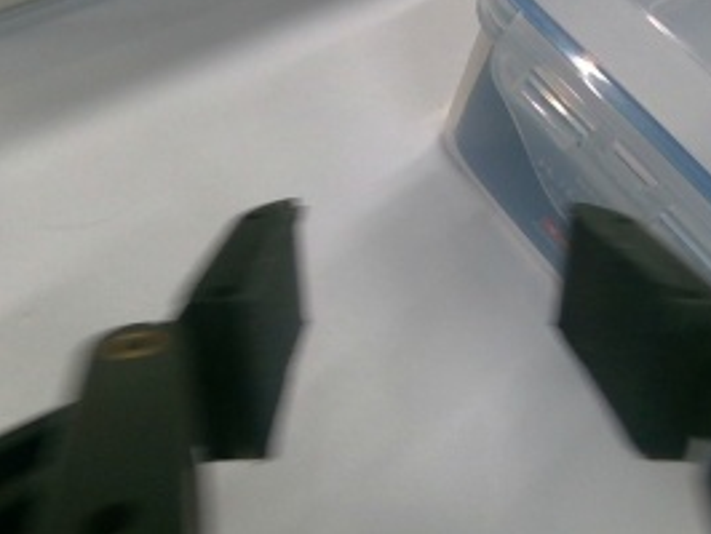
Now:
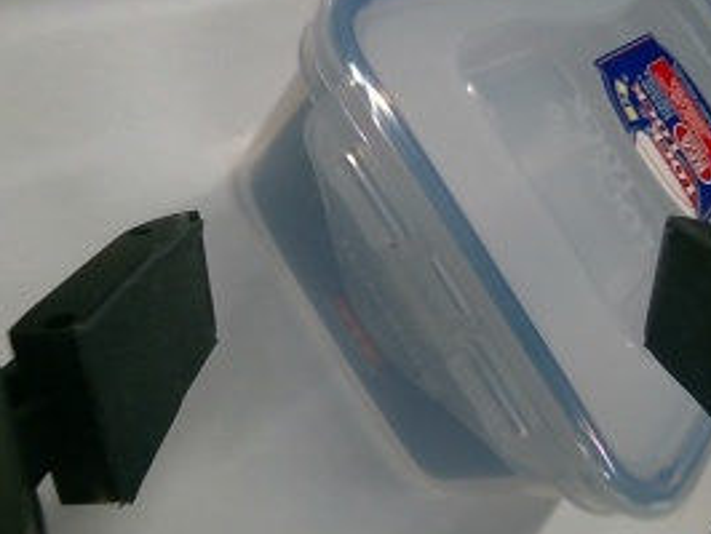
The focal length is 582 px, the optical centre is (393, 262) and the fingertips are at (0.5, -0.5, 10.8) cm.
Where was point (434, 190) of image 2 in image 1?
[607, 87]
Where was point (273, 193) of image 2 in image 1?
[477, 145]
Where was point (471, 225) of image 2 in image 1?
[646, 111]
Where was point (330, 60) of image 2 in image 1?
[502, 6]
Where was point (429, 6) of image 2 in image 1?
out of view
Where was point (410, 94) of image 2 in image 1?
[577, 18]
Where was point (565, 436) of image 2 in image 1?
out of view
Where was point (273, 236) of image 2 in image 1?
[480, 183]
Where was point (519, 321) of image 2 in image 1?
out of view
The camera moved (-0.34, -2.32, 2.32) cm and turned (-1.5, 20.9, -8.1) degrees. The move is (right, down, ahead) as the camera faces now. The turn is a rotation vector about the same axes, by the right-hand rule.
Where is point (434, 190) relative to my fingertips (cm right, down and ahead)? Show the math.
Match in image 1: (607, 87)
Lens distortion: small
Without the rotation = (607, 87) rotated by (1.5, -20.9, 8.1) degrees = (409, 98)
Disparity in y = 98 - 190 = -92 px
Pixels from centre = 98 - 262 = -164 px
Depth = (focal length * move down - pixels from centre * move ahead) / disparity = (582 * (-2.32) - (-164) * 2.32) / (-92) = (-1350.24 - (-380.48)) / (-92) = -969.76 / (-92) = 10.5 cm
Right of the camera = (x - centre x) * depth / focal length = (434 - 393) * 10.5 / 582 = 0.7 cm
Down from the camera = (y - centre y) * depth / focal length = (190 - 262) * 10.5 / 582 = -1.3 cm
Offset = (right, down, depth) - fingertips = (0.7, -1.3, 10.5) - (0.5, -0.5, 10.8) = (0.2, -0.8, -0.3) cm
Would the fingertips close on that exact spot? yes
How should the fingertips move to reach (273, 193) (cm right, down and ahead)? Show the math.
Match in image 1: (477, 145)
Lens distortion: small
Without the rotation = (477, 145) rotated by (1.5, -20.9, 8.1) degrees = (280, 126)
Disparity in y = 126 - 193 = -67 px
Pixels from centre = 126 - 262 = -136 px
Depth = (focal length * move down - pixels from centre * move ahead) / disparity = (582 * (-2.32) - (-136) * 2.32) / (-67) = (-1350.24 - (-315.52)) / (-67) = -1034.72 / (-67) = 15.4 cm
Right of the camera = (x - centre x) * depth / focal length = (273 - 393) * 15.4 / 582 = -3.2 cm
Down from the camera = (y - centre y) * depth / focal length = (193 - 262) * 15.4 / 582 = -1.8 cm
Offset = (right, down, depth) - fingertips = (-3.2, -1.8, 15.4) - (0.5, -0.5, 10.8) = (-3.7, -1.3, 4.6) cm
Would the fingertips close on that exact spot? no
